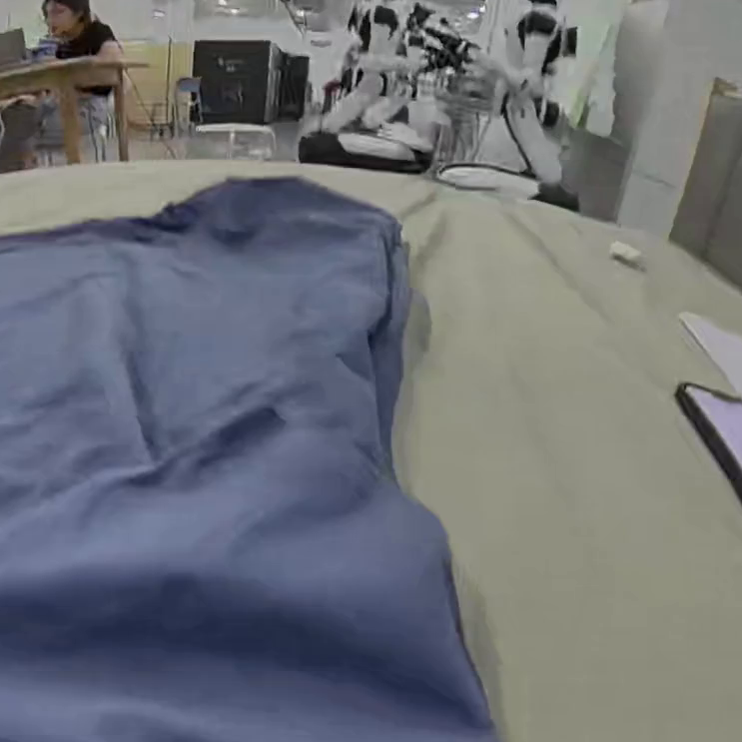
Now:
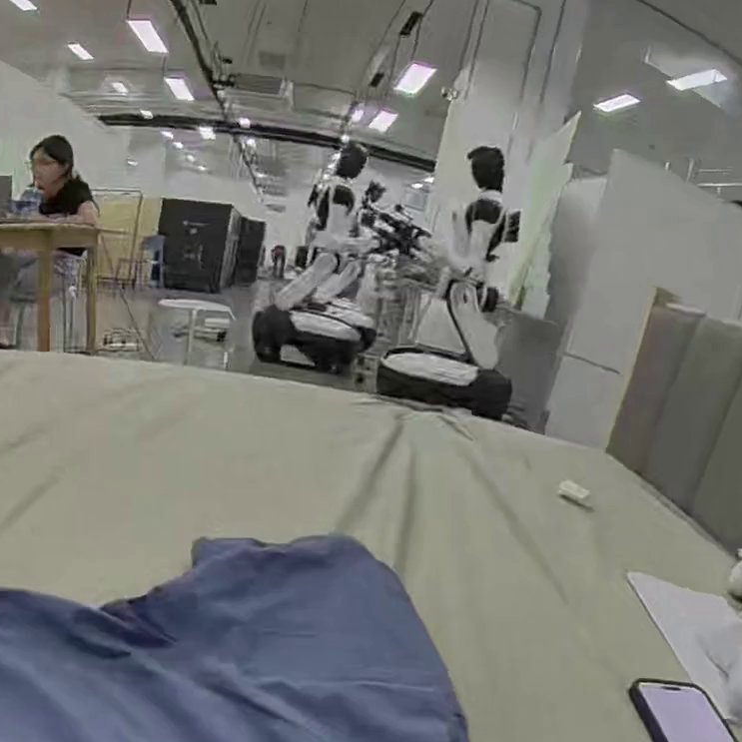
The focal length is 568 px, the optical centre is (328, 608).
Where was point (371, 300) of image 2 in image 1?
[427, 124]
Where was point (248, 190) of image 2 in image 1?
[287, 27]
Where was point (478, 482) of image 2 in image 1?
[519, 234]
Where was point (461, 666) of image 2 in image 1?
[477, 341]
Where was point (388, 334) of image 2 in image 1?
[446, 156]
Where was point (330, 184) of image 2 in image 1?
[369, 5]
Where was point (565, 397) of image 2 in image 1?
[634, 214]
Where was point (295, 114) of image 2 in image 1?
out of view
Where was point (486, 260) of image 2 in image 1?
[543, 73]
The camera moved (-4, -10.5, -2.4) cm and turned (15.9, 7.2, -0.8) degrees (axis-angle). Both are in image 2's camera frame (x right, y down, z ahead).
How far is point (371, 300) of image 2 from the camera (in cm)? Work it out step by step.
Same point in image 1: (427, 124)
Lens distortion: too large to triangulate
Depth ≈ 368.4 cm
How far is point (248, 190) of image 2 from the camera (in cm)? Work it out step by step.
Same point in image 1: (287, 27)
Lens distortion: too large to triangulate
Depth ≈ 657.7 cm
